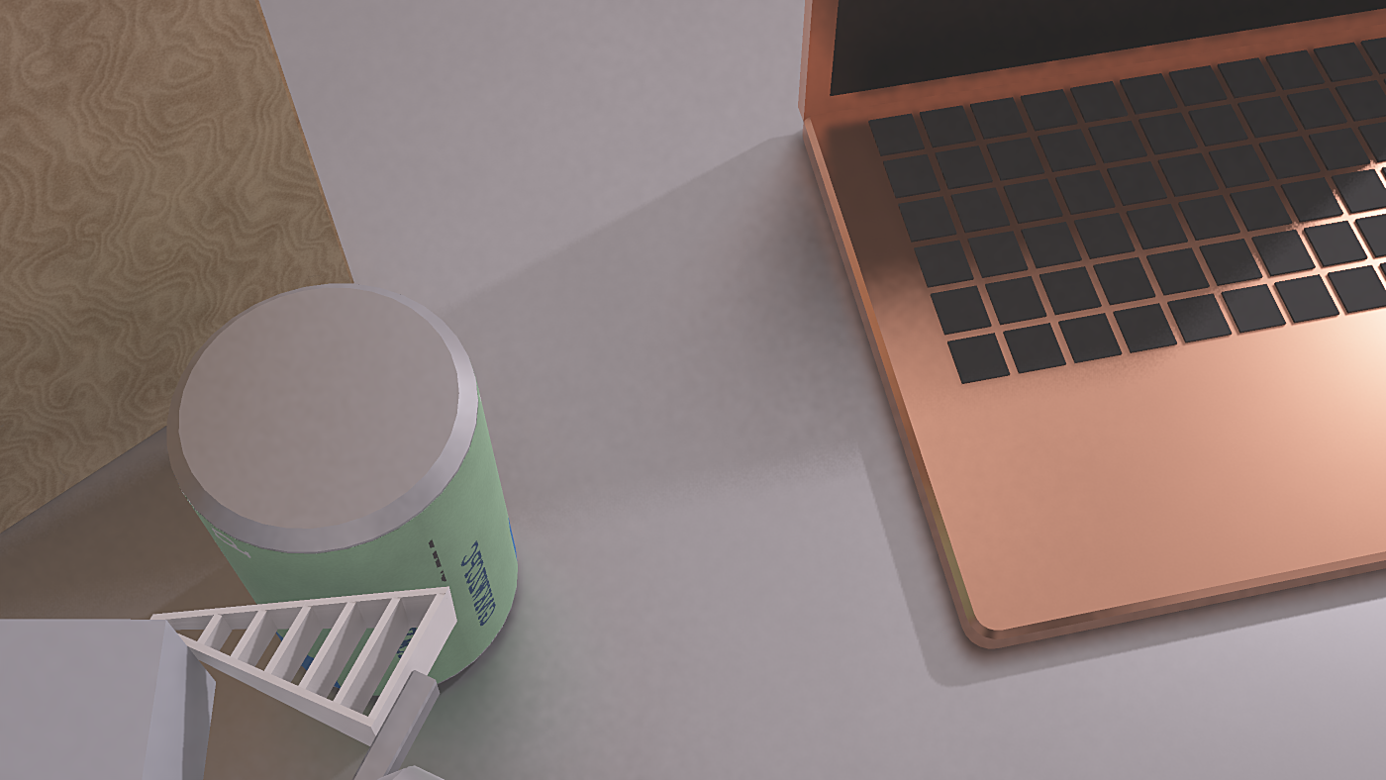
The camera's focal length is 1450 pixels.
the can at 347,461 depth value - 33.7 centimetres
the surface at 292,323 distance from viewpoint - 35.6 centimetres
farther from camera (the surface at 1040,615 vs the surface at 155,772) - the surface at 1040,615
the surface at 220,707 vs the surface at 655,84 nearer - the surface at 220,707
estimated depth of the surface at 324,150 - 52.4 centimetres
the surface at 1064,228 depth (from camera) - 49.3 centimetres
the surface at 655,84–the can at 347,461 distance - 25.2 centimetres
